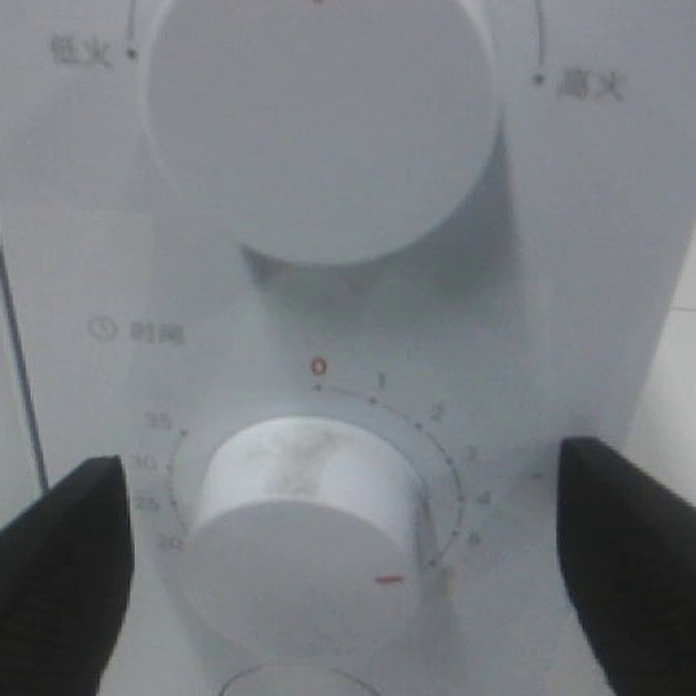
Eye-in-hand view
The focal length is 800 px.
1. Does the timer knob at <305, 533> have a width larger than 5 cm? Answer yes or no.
no
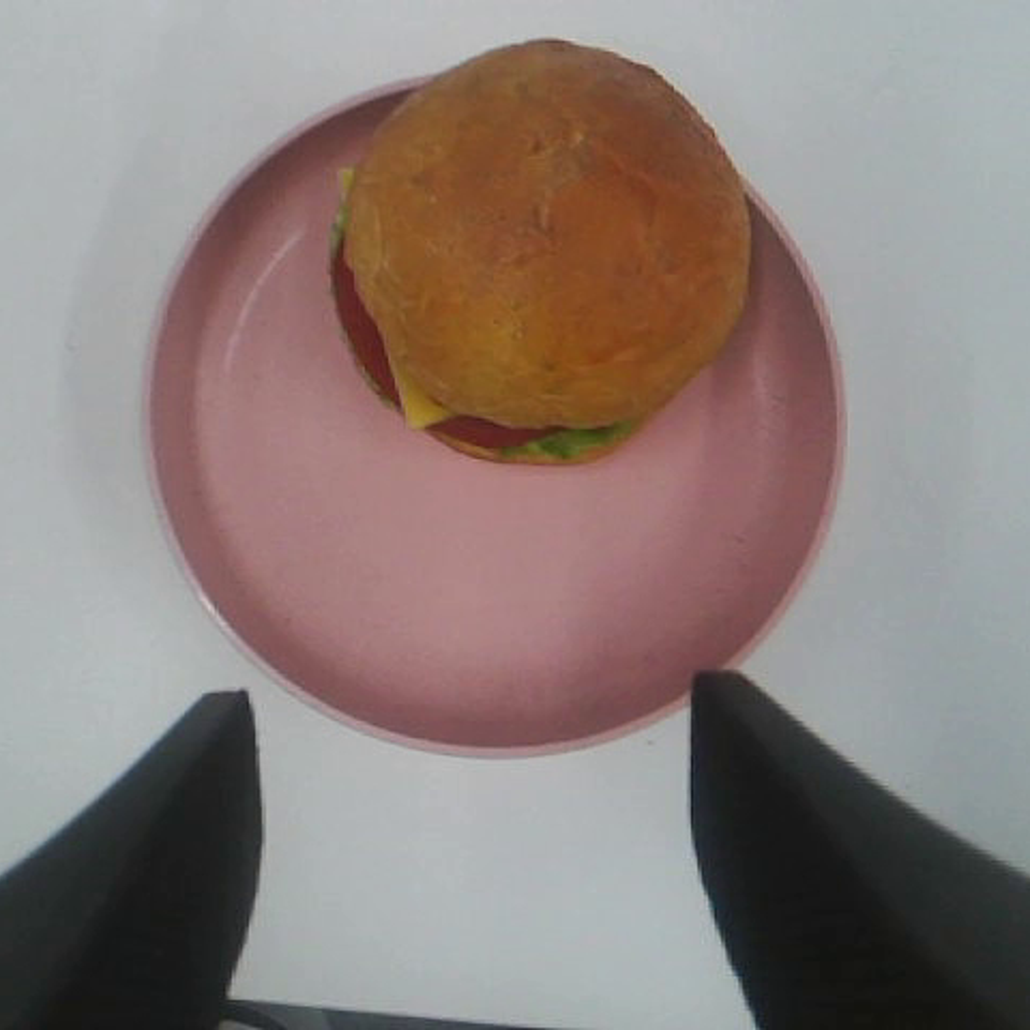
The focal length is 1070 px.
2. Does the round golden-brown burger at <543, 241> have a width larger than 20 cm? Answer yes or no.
no
